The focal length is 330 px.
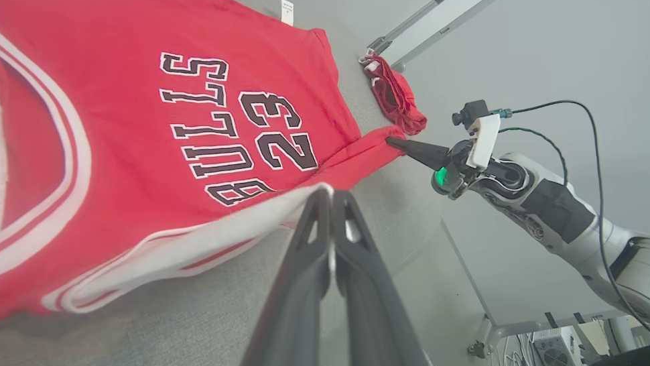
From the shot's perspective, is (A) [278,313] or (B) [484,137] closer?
(A) [278,313]

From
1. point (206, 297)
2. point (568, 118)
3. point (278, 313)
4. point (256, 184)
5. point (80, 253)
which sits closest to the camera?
point (278, 313)

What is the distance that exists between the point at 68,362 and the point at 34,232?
6.9 centimetres

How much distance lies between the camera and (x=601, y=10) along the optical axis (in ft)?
2.999

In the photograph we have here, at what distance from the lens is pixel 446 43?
47.35 inches

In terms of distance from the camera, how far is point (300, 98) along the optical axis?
0.396 meters

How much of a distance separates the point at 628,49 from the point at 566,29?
0.594 feet

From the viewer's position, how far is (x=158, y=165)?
0.232 m

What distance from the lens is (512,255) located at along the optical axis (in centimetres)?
114.7

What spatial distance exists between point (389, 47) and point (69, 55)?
1.303 meters

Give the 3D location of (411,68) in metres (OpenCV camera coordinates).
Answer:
(0.346, -0.461, 1.290)

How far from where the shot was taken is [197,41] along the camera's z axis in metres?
0.308

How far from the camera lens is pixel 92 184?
0.199 meters

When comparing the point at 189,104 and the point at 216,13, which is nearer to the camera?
the point at 189,104

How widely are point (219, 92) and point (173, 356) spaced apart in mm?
213

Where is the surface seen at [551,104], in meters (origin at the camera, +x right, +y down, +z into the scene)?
(0.737, -0.256, 1.023)

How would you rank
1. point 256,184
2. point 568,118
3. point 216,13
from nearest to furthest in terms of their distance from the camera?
point 256,184 < point 216,13 < point 568,118

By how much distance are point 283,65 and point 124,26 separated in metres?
0.180

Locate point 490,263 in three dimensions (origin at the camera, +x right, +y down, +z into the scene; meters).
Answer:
(0.614, 0.299, 1.201)

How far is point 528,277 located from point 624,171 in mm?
461

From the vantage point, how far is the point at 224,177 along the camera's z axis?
26.8 centimetres

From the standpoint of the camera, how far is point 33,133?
18.5cm
